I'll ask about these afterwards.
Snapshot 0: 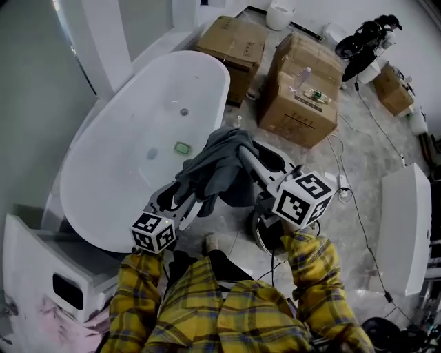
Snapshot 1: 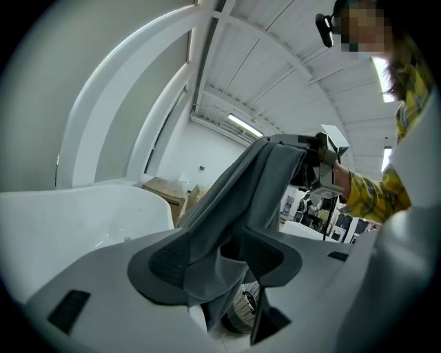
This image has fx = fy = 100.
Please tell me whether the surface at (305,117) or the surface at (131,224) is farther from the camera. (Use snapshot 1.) The surface at (305,117).
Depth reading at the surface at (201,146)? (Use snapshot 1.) About 354 cm.
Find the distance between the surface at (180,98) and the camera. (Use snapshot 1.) About 195 cm.
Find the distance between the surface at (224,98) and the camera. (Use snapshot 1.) About 210 cm.
